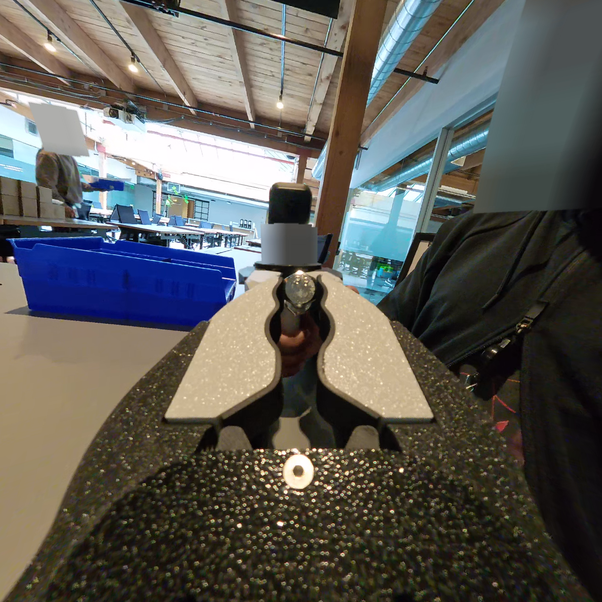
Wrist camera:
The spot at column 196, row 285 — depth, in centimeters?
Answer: 39.5 centimeters
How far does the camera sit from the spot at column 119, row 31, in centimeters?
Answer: 366.3 centimeters
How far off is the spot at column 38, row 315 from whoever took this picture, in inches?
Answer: 14.4 inches
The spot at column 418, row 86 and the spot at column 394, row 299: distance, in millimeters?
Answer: 4324 millimeters
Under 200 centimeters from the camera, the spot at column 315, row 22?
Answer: no
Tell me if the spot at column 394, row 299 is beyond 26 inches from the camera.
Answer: no
